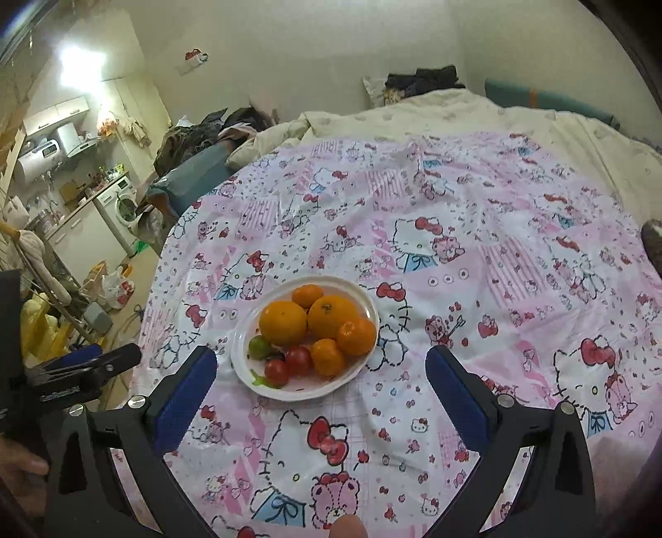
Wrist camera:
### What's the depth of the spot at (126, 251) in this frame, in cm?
Approximately 217.0 cm.

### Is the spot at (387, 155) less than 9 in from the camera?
Nope.

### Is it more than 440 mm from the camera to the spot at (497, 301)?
Nope.

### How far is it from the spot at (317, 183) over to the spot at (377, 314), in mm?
Approximately 432 mm.

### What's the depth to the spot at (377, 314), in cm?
Approximately 30.4 cm.

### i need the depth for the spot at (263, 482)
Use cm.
Approximately 19.5 cm.

